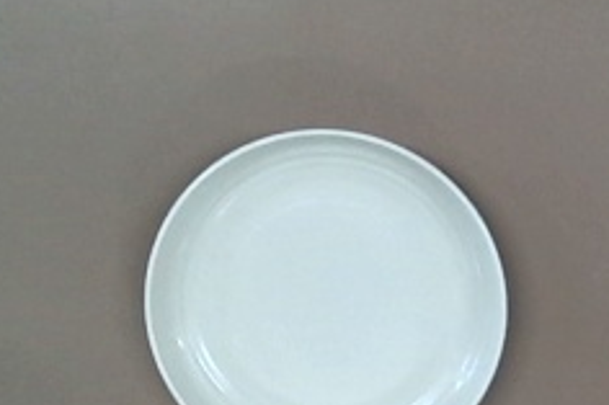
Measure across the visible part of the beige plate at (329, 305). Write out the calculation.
Real size ≈ 20.2 cm
Opposite edges: (143, 305), (507, 305)
Size in the image = 507 - 143 = 364 px
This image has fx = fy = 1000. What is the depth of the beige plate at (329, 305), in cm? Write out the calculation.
Depth = focal length × real size / size in the image = 1000 × 20.2 / 364 = 55.5 cm
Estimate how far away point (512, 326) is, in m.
0.576
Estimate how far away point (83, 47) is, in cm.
54.3
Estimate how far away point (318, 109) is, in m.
0.549
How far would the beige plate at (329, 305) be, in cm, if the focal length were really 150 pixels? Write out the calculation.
Depth = focal length × real size / size in the image = 150 × 20.2 / 364 = 8.3 cm
